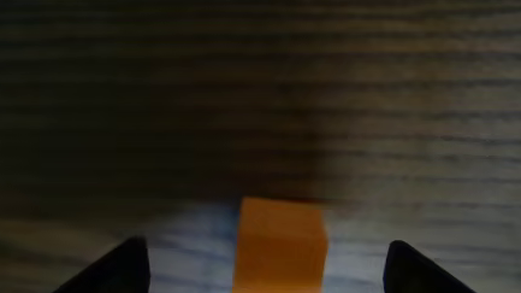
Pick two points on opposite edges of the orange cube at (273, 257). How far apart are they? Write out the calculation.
Actual size ≈ 2.5 cm
Endpoints: (236, 254), (325, 263)
Size in pixels = √((325 - 236)² + (263 - 254)²) = 89 px
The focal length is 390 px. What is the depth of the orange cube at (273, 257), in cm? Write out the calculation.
Depth = focal length × actual size / size in pixels = 390 × 2.5 / 89 = 11.0 cm
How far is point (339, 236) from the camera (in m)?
0.136
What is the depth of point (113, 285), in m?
0.079
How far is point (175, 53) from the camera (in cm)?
12.6
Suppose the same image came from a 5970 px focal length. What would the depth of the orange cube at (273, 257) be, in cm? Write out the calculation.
Depth = focal length × actual size / size in pixels = 5970 × 2.5 / 89 = 167.7 cm
